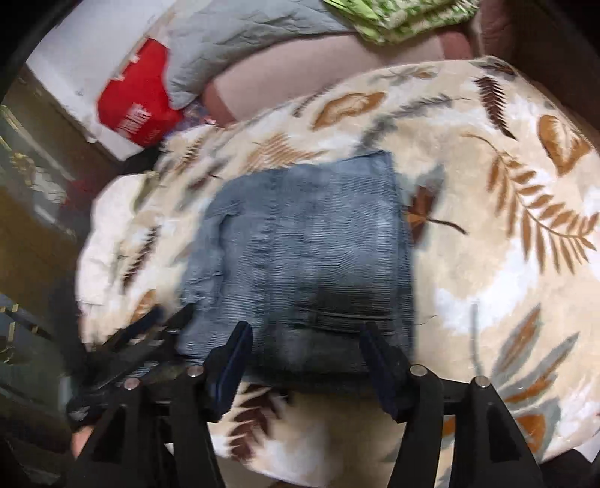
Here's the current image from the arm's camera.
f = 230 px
What's the range from the camera to pixel (203, 307)? Give it in metres.
Somewhere near 0.190 meters.
Let me know the depth of pixel (141, 360). Give it in metres.
That's 0.126 meters.
between pixel (213, 334) and pixel (313, 151) which is further from camera
Pixel (313, 151), by depth.
So how far away from us is pixel (331, 451) in this picture? Give it in metres.
It's 0.130 meters away.
From the camera's point of view, is pixel (190, 222) more than 0.79 meters away? True or false?
False.
Based on this photo, what's the distance between pixel (141, 360) and pixel (331, 451)? Give it in metres.
They're about 0.155 meters apart.
What distance is pixel (371, 455) from the camera at? Give it in metres.
0.117 meters or so.
